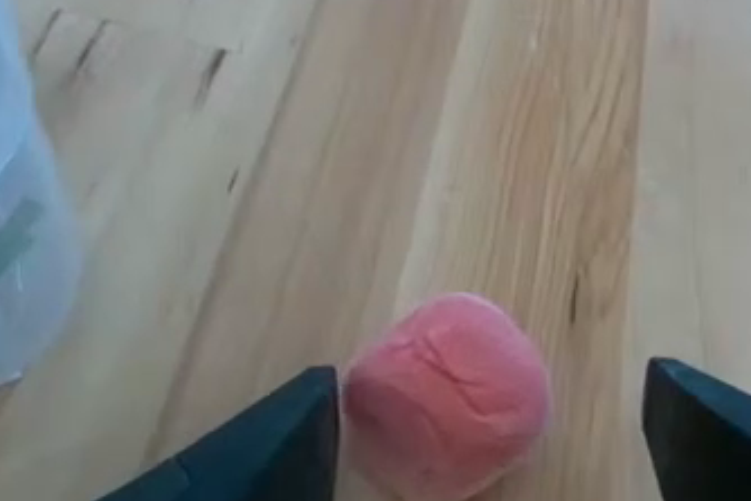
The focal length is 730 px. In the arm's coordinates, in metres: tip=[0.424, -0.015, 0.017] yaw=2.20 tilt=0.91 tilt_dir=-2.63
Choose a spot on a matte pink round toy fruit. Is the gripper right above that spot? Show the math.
Matte pink round toy fruit: pixel (448, 396)
Where the gripper would land: (487, 396)
Offset right in the image: about -0.006 m
Offset up in the image: about -0.001 m
Image right, in the arm's axes = (cos(yaw), sin(yaw)) = (cos(2.20), sin(2.20)) = (-0.589, 0.808)
Image up, in the arm's axes = (-sin(yaw), cos(yaw)) = (-0.808, -0.589)
Move = offset right * image right + offset up * image up = -0.006 * (-0.589, 0.808) + (-0.001) * (-0.808, -0.589) = (0.004, -0.004) m
Target = tip + move = (0.424, -0.015) + (0.004, -0.004) = (0.428, -0.019) m
Distance to move = sqrt(0.004^2 + (-0.004)^2) = 0.006 m
Lined up (within 0.02 m)? 0.006 < 0.02, so yes
